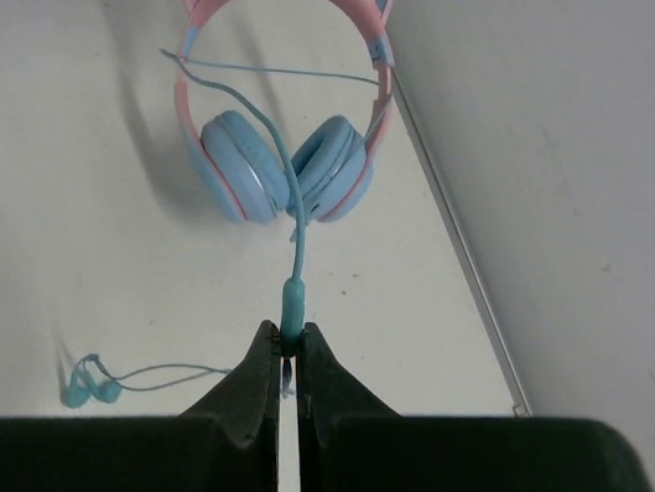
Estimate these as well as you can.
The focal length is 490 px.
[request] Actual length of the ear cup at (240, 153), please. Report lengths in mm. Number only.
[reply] 81
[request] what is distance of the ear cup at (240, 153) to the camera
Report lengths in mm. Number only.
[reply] 338
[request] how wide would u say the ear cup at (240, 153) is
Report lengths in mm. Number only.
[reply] 38
